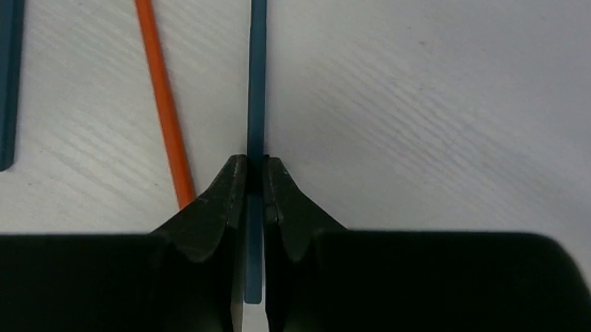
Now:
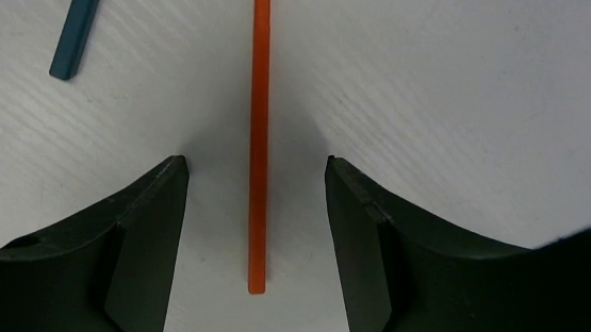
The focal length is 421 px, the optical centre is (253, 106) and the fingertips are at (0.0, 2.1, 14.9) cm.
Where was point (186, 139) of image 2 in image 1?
[121, 200]
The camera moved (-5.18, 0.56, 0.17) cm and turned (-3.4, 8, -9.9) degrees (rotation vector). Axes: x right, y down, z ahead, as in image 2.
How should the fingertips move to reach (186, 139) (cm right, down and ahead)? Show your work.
Match in image 1: (121, 200)
Lens distortion: small
With the camera's turn undone = (121, 200) rotated by (3.4, -8, 9.9) degrees = (42, 149)
Shift in x = 42 - 186 = -144 px
Pixels from centre = 42 - 253 = -211 px
Depth = (focal length × move right - pixels from centre × move ahead) / shift = (421 × (-5.18) - (-211) × 0.17) / (-144) = (-2180.78 - (-35.87)) / (-144) = -2144.91 / (-144) = 14.9 cm
Right of the camera = (x - centre x) × depth / focal length = (186 - 253) × 14.9 / 421 = -2.4 cm
Down from the camera = (y - centre y) × depth / focal length = (139 - 106) × 14.9 / 421 = 1.2 cm
Offset = (right, down, depth) - fingertips = (-2.4, 1.2, 14.9) - (0.0, 2.1, 14.9) = (-2.4, -0.9, 0.0) cm
Would the fingertips close on that exact spot? maybe
